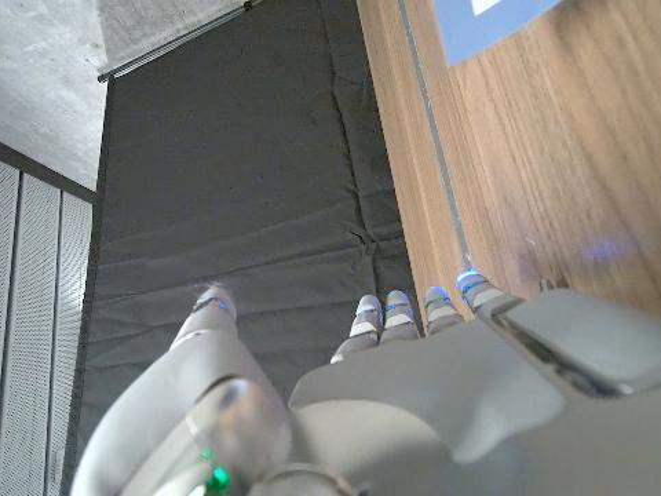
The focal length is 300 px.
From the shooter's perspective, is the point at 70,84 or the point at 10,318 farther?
the point at 10,318

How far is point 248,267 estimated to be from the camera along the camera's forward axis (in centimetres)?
73.5

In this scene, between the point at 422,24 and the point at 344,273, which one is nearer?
the point at 422,24

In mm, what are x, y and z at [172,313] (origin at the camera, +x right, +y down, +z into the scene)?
(-402, 153, 738)

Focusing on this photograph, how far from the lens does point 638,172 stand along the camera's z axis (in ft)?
0.388

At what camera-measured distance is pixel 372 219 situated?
690 millimetres

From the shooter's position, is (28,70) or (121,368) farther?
(28,70)

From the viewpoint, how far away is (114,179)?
2.972 feet

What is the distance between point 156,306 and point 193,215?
0.786 ft

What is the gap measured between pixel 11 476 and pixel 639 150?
1935 millimetres

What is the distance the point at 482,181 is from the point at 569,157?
0.089 meters

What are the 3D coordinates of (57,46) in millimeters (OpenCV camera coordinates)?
(-899, -607, 965)

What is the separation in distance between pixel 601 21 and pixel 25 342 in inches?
74.84

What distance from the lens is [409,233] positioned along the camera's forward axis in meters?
0.517

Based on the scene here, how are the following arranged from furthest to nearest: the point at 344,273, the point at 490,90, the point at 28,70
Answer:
the point at 28,70 > the point at 344,273 > the point at 490,90

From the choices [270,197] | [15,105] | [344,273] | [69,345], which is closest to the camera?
[344,273]

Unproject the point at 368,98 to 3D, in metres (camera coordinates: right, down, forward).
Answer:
(0.088, -0.333, 0.769)

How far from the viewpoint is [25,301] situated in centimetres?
127.4

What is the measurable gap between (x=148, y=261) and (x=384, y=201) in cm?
63.7

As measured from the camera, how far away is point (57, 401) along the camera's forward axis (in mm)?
1331

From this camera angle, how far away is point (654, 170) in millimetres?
112

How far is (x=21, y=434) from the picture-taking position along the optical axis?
1.166 metres

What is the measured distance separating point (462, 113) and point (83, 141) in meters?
1.701
